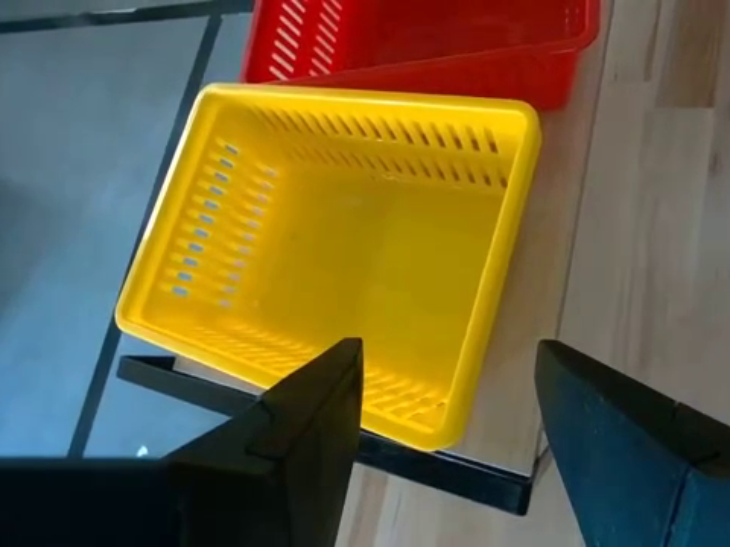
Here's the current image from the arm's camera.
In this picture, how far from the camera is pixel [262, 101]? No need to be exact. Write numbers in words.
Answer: two hundred thirty-five millimetres
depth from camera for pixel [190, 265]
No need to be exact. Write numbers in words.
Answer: two hundred forty-five millimetres
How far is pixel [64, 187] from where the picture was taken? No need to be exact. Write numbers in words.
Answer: two thousand forty-five millimetres
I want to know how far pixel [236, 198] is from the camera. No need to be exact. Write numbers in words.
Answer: two hundred fifty-nine millimetres
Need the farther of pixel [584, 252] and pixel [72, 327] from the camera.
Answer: pixel [72, 327]
